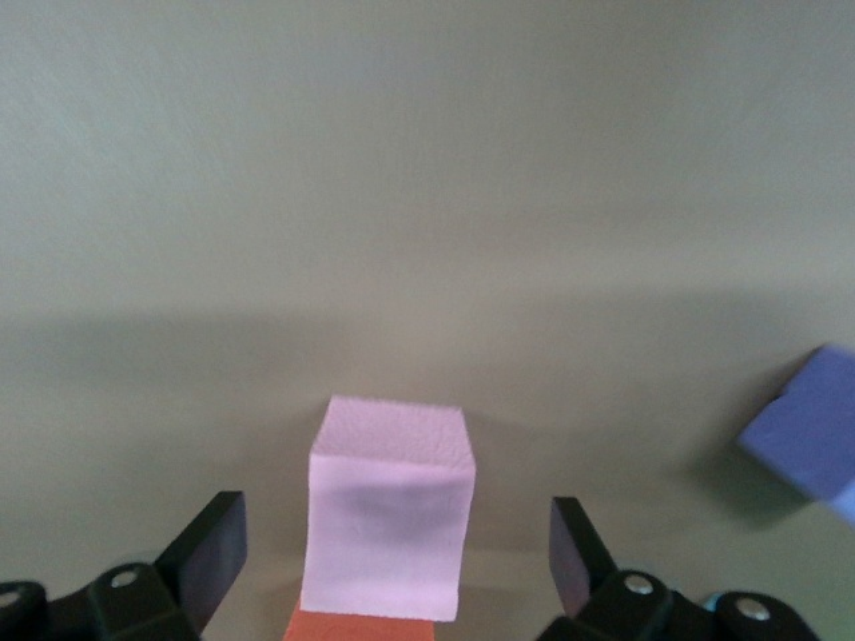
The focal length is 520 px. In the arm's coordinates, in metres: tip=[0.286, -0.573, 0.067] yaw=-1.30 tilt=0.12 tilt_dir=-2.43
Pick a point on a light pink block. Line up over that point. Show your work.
Light pink block: pixel (389, 508)
Spot straight below the gripper: (399, 506)
Offset right in the image ≈ -0.003 m
Offset up in the image ≈ 0.000 m
Image right, in the arm's axes = (cos(yaw), sin(yaw)) = (cos(-1.30), sin(-1.30)) = (0.267, -0.964)
Image up, in the arm's axes = (-sin(yaw), cos(yaw)) = (0.964, 0.267)
Move = offset right × image right + offset up × image up = -0.003 × (0.267, -0.964) + 0.000 × (0.964, 0.267) = (-0.001, 0.003) m
Goal = tip + move = (0.286, -0.573) + (-0.001, 0.003) = (0.285, -0.570) m
Length of the move = √((-0.001)² + 0.003²) = 0.003 m
Already lined up (within 0.02 m)? 0.003 < 0.02, so yes
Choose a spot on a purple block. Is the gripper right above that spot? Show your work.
Purple block: pixel (808, 433)
Spot straight below the gripper: (399, 506)
Offset right in the image ≈ 0.163 m
Offset up in the image ≈ 0.009 m
Image right, in the arm's axes = (cos(yaw), sin(yaw)) = (cos(-1.30), sin(-1.30)) = (0.267, -0.964)
Image up, in the arm's axes = (-sin(yaw), cos(yaw)) = (0.964, 0.267)
Move = offset right × image right + offset up × image up = 0.163 × (0.267, -0.964) + 0.009 × (0.964, 0.267) = (0.052, -0.155) m
Goal = tip + move = (0.286, -0.573) + (0.052, -0.155) = (0.338, -0.728) m
Length of the move = √(0.052² + (-0.155)²) = 0.163 m
Lined up (within 0.02 m)? 0.163 ≥ 0.02, so no
